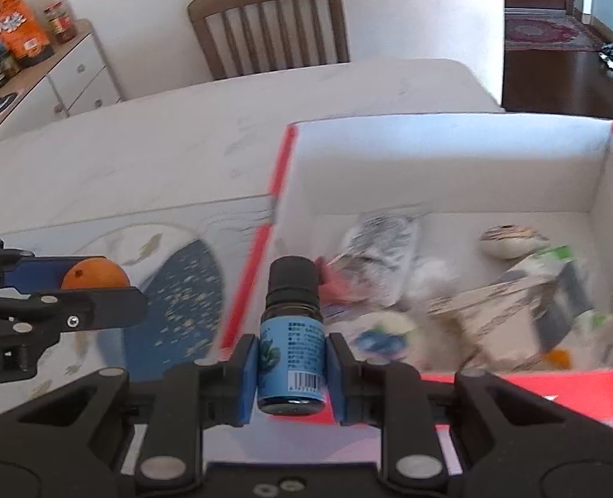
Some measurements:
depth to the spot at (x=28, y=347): 11 cm.
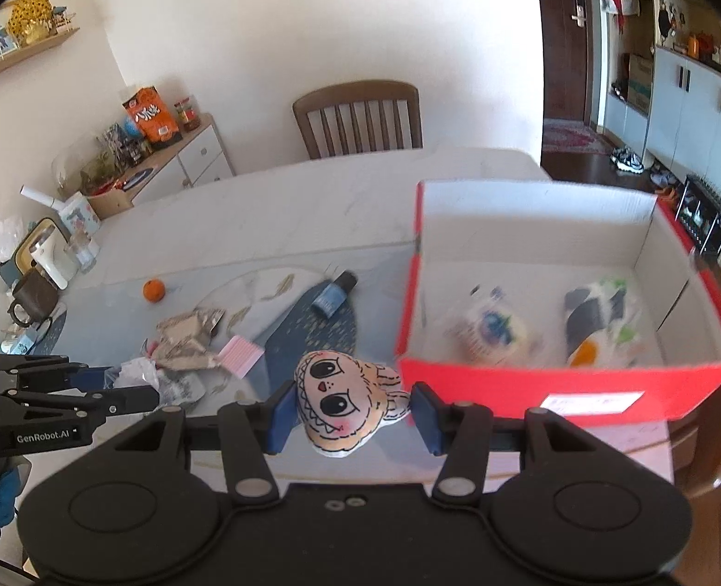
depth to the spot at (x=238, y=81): 108 cm.
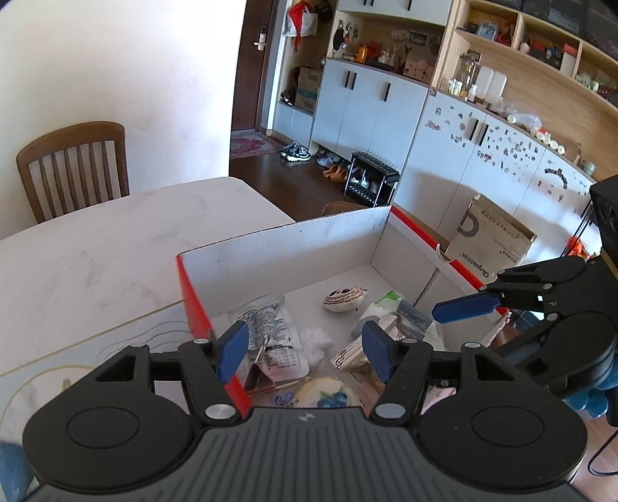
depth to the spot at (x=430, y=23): 130 cm.
